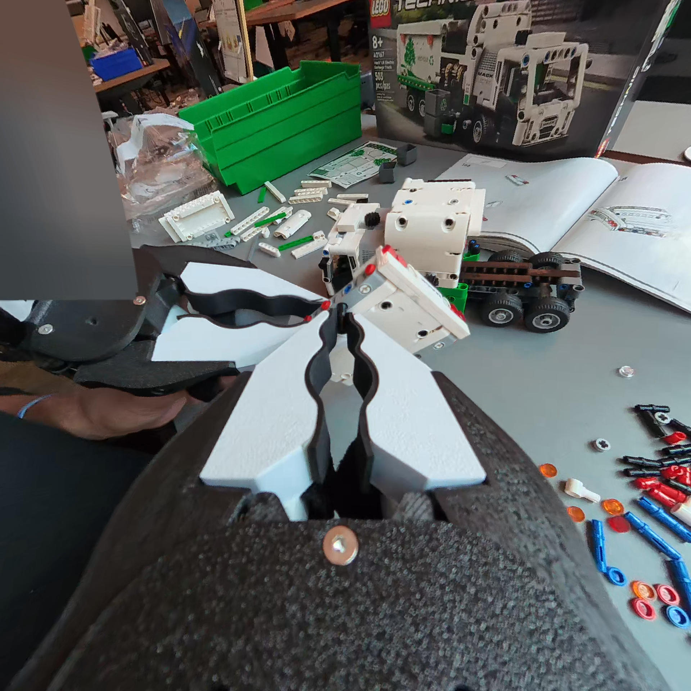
(1) Looking at this photo, what's the depth of point (50,328)?
A: 14.0 cm
B: 29.5 cm
Solution: A
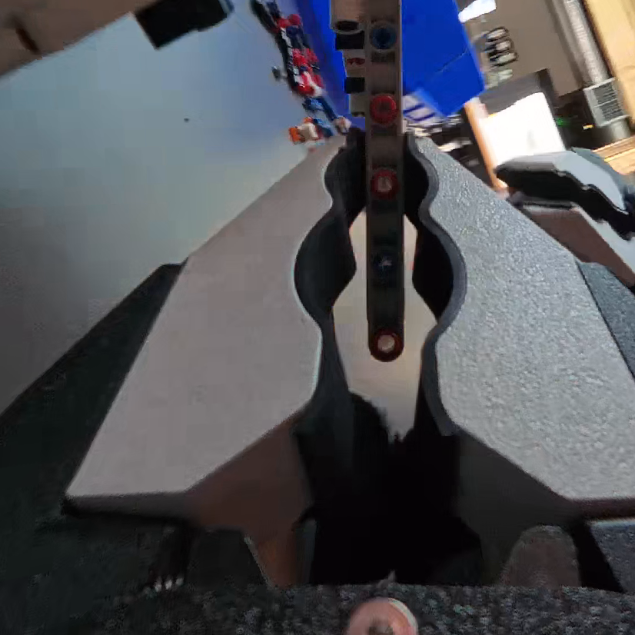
(2) Looking at this photo, what's the depth of point (138,530)?
A: 6.9 cm
B: 4.6 cm
Solution: A
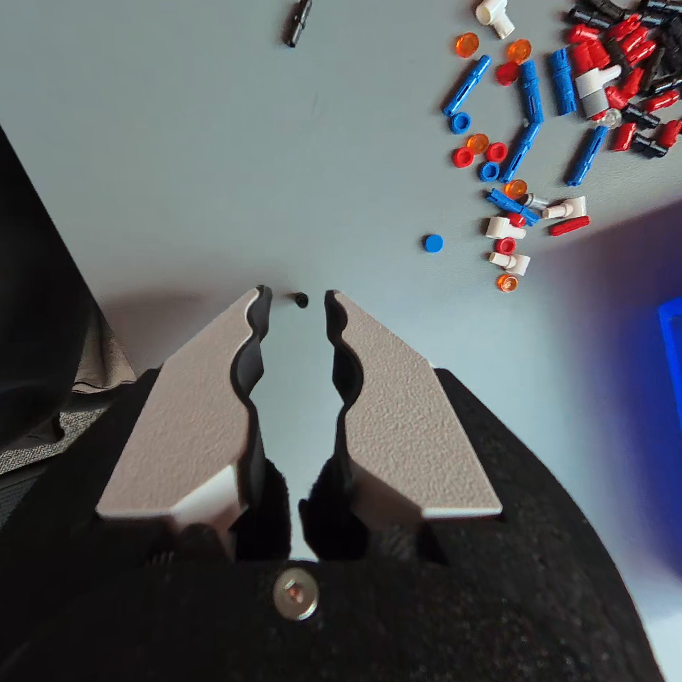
(3) Looking at this photo, what's the depth of the small black pin located at (300,299)?
A: 16.6 cm
B: 64.4 cm
C: 32.8 cm
D: 126.8 cm
Solution: A
